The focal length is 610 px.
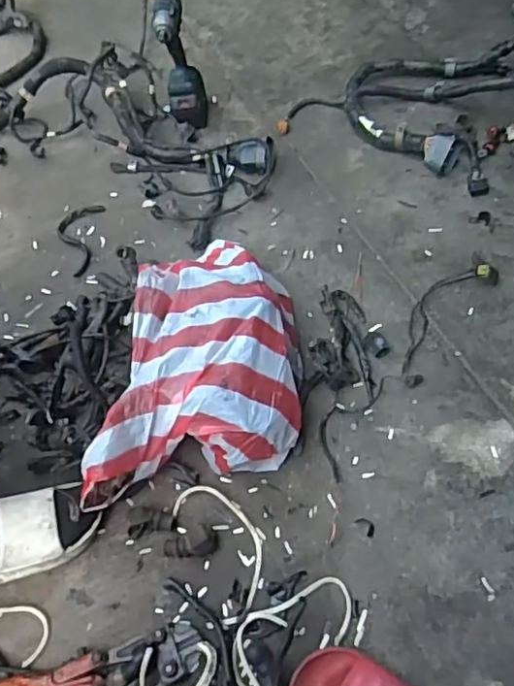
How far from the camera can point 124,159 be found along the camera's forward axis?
1.407 metres

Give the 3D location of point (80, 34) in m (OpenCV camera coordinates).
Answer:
(-0.478, -0.838, 1.670)

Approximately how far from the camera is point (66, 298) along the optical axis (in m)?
1.216

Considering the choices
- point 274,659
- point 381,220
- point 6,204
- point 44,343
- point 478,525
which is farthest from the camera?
point 6,204

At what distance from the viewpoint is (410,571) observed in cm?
88.8

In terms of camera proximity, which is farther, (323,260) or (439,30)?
(439,30)

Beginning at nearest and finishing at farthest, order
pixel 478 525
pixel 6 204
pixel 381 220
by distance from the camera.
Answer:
pixel 478 525 → pixel 381 220 → pixel 6 204

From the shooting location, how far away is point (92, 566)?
36.68 inches

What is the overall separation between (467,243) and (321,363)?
385mm

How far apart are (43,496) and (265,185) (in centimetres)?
76.9

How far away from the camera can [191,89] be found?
139.6cm

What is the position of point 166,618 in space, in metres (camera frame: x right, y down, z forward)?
(-0.133, 0.405, 0.887)

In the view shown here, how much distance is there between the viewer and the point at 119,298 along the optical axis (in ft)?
3.637

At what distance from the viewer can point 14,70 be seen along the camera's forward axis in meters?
1.582

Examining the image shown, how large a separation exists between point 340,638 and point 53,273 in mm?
880

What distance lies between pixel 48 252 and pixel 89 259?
9.6 centimetres

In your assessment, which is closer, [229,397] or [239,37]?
[229,397]

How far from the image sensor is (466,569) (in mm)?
874

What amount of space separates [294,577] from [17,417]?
1.841ft

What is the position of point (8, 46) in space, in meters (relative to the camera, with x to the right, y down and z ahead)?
(-0.678, -0.809, 1.678)

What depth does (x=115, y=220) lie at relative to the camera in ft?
4.357

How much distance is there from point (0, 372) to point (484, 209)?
97.9 cm

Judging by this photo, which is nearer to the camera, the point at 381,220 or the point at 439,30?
the point at 381,220
